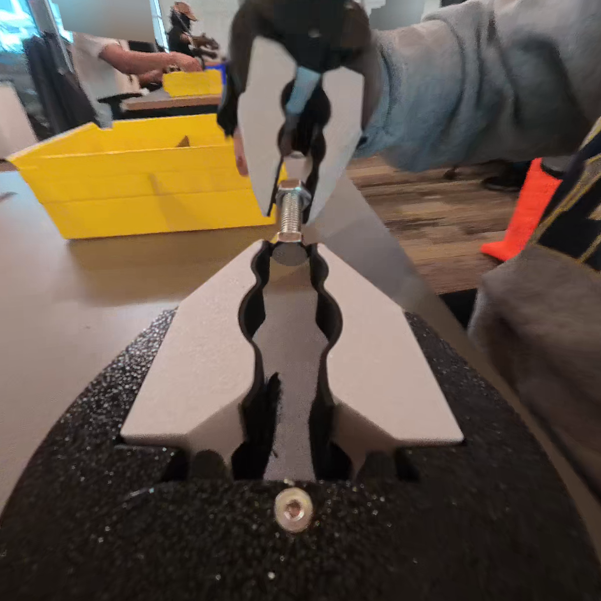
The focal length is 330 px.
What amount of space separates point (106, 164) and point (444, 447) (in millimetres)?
396

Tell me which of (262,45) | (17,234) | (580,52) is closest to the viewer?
(262,45)

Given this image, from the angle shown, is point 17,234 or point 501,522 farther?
point 17,234

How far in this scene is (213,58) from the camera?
101.13 inches

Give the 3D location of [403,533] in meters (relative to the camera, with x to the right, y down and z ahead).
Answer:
(0.015, 0.033, 0.050)

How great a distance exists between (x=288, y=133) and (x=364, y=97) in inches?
2.66

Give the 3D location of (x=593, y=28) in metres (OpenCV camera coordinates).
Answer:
(0.227, -0.212, 0.251)

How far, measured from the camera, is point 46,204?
362 mm

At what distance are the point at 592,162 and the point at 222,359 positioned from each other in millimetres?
307

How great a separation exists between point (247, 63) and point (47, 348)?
249 millimetres

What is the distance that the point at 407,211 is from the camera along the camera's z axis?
2.004 meters

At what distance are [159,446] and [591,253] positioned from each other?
0.298 metres

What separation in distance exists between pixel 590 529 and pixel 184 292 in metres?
0.299

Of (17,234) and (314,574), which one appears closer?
(314,574)

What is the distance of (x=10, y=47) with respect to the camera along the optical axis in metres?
3.847

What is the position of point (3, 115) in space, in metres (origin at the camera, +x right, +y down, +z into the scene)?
(-3.161, -1.978, 3.302)

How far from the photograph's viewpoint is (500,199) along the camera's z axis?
2.110m

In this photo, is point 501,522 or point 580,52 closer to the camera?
point 501,522

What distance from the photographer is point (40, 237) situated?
412 mm

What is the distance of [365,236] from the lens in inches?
14.91

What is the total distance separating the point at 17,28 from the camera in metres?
3.935

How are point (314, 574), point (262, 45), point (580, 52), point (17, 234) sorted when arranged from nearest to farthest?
point (314, 574)
point (262, 45)
point (580, 52)
point (17, 234)

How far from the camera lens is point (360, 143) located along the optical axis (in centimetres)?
29.5
